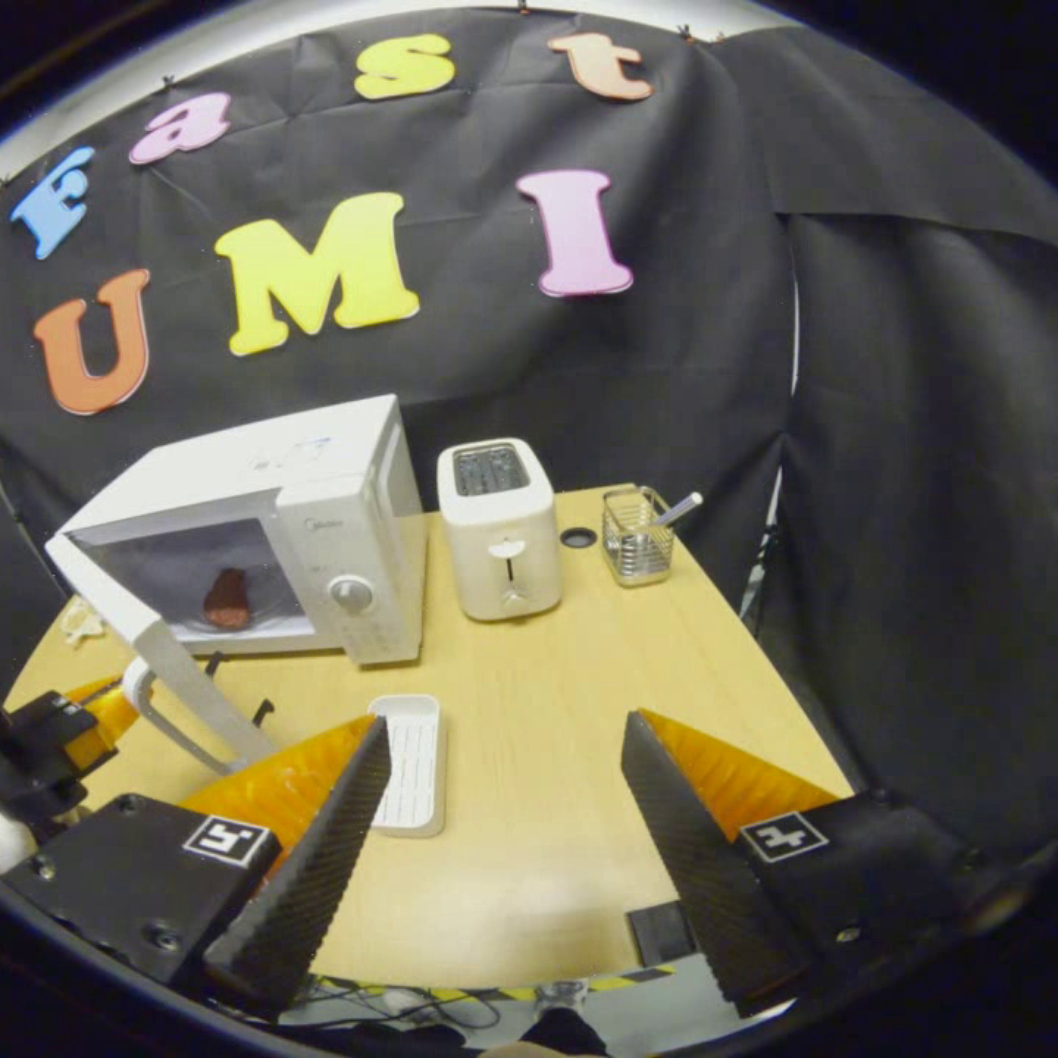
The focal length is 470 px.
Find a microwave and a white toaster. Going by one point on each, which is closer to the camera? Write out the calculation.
Microwave: pixel (263, 516), depth ≈ 42.1 cm
White toaster: pixel (491, 479), depth ≈ 57.2 cm
Compare the depths: 42.1 < 57.2
Closer: microwave
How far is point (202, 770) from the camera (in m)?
0.394
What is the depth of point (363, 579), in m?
0.441
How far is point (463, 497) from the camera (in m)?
0.541
